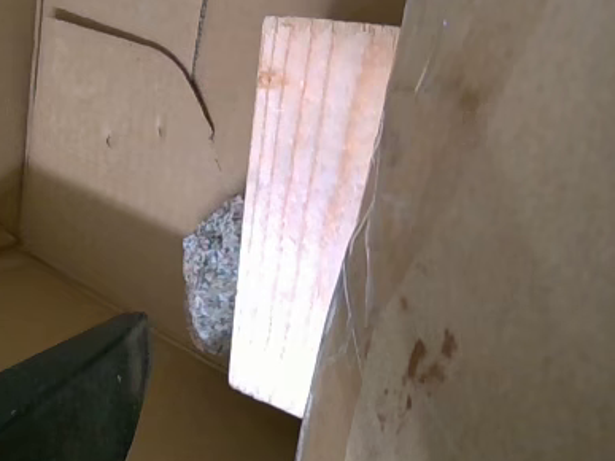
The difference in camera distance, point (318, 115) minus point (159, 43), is -3.0 inches.
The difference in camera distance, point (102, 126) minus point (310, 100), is 3.9 inches.
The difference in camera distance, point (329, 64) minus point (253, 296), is -1.1 inches.
